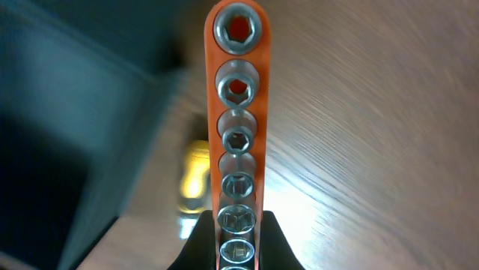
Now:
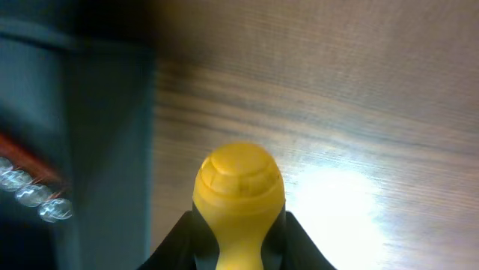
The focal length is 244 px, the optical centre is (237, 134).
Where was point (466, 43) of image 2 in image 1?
[393, 149]
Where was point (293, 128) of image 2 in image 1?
hidden
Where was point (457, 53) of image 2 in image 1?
[385, 153]
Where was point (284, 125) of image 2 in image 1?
hidden
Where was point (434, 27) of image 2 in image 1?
[377, 130]
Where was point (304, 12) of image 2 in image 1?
[297, 84]
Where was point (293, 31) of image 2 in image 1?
[285, 94]
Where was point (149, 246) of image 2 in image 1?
[124, 195]
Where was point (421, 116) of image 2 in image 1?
[349, 183]
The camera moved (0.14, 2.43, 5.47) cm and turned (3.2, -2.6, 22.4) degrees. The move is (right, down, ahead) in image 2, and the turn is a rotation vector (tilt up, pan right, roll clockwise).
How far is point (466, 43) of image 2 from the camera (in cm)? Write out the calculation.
Same point in image 1: (393, 149)
Lens distortion: small
Without the rotation = (393, 149) rotated by (-3.2, 2.6, -22.4) degrees = (405, 98)
Disparity in x = 405 - 466 = -61 px
Pixels from centre = 405 - 237 = 168 px
Depth = (focal length * move right - pixels from centre * move ahead) / disparity = (244 * 0.14 - 168 * 5.47) / (-61) = (34.16 - 918.96) / (-61) = -884.8 / (-61) = 14.5 cm
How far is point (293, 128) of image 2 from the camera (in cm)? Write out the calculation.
Same point in image 1: hidden, so can't triangulate
Depth ~ 16.1 cm
